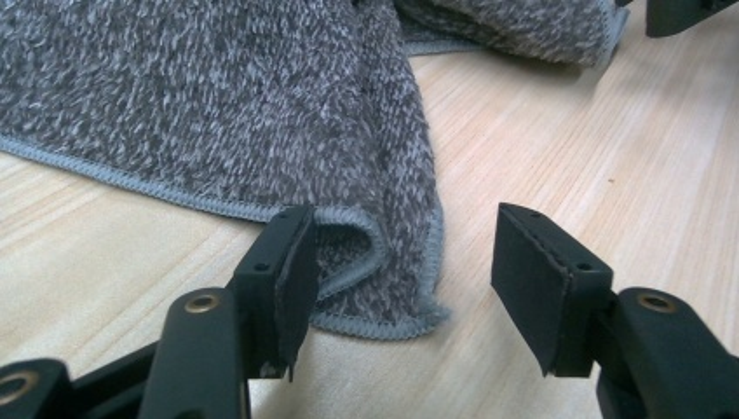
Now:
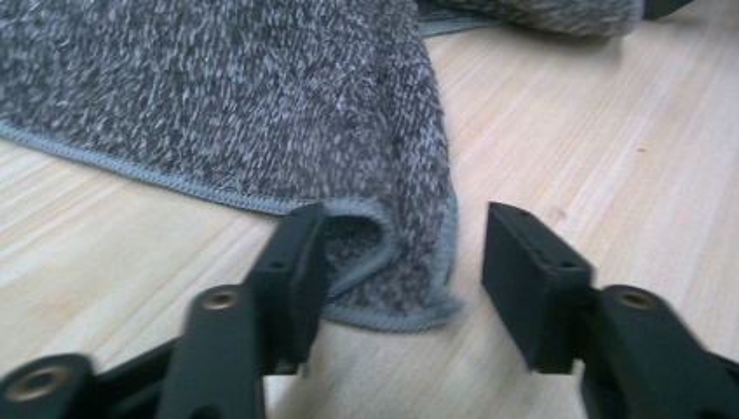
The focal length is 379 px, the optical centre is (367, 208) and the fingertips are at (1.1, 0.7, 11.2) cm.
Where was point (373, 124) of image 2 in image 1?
[357, 133]
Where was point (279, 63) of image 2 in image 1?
[263, 71]
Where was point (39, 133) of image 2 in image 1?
[9, 136]
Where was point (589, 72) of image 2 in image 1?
[563, 102]
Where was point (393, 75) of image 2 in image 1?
[378, 90]
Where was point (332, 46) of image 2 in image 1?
[316, 56]
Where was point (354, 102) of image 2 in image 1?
[338, 111]
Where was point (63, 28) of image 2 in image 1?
[39, 29]
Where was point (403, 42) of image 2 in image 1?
[388, 58]
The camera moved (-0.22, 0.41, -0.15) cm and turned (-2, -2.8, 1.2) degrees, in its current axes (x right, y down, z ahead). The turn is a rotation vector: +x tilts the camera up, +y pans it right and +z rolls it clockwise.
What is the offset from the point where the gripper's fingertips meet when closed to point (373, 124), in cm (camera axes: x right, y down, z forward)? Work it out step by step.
In image 1: (357, 133)
Lens distortion: small
With the camera's turn undone = (357, 133) rotated by (2, 2.8, -1.2) degrees = (374, 119)
Parallax in y = 119 - 124 = -5 px, too small to triangulate
Depth ~ 11.4 cm
Right of the camera = (x - centre x) * depth / focal length = (373 - 367) * 11.4 / 379 = 0.2 cm
Down from the camera = (y - centre y) * depth / focal length = (124 - 208) * 11.4 / 379 = -2.5 cm
From the fingertips = (right, down, depth) - fingertips = (0.2, -2.5, 11.4) - (1.1, 0.7, 11.2) = (-0.9, -3.2, 0.2) cm
Would the fingertips close on that exact spot? no
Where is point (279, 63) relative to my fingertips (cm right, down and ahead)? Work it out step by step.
In image 1: (263, 71)
Lens distortion: small
With the camera's turn undone = (263, 71) rotated by (2, 2.8, -1.2) degrees = (278, 60)
Parallax in y = 60 - 63 = -3 px, too small to triangulate
Depth ~ 13.7 cm
Right of the camera = (x - centre x) * depth / focal length = (279 - 367) * 13.7 / 379 = -3.2 cm
Down from the camera = (y - centre y) * depth / focal length = (63 - 208) * 13.7 / 379 = -5.2 cm
From the fingertips = (right, down, depth) - fingertips = (-3.2, -5.2, 13.7) - (1.1, 0.7, 11.2) = (-4.3, -5.9, 2.5) cm
Would the fingertips close on that exact spot? no
